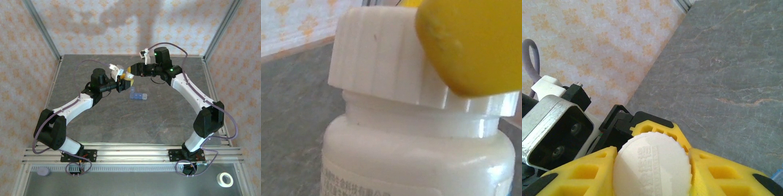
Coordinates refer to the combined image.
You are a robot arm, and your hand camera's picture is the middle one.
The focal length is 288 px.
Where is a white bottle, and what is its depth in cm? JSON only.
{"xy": [412, 156], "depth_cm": 5.3}
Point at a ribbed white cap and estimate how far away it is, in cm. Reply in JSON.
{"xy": [383, 61], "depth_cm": 5.3}
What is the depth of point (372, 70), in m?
0.054
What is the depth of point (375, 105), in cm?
5.6
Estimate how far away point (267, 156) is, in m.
0.386
